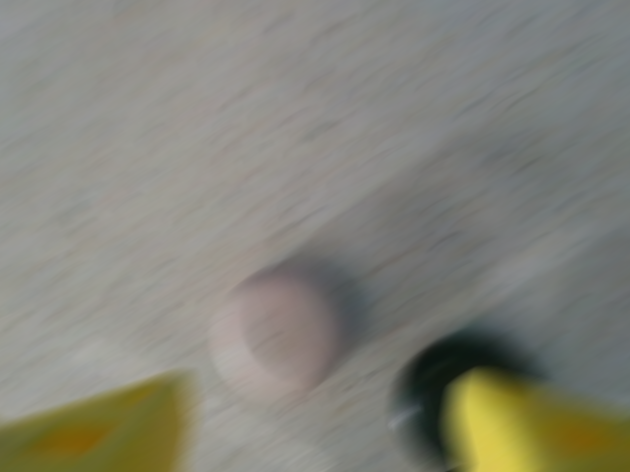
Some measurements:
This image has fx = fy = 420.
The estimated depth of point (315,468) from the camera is 17.5 centimeters.
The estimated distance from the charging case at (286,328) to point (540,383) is 9.7 centimeters.
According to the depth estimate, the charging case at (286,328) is 15.3 centimeters from the camera.
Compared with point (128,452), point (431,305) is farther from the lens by 9.8 centimeters.
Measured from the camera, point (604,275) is 15.0 centimeters away.
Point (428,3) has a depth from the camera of 15.8 centimeters.
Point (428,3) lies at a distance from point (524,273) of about 10.7 centimeters.
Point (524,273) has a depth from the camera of 15.5 centimeters.
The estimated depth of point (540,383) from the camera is 15.6 centimeters.
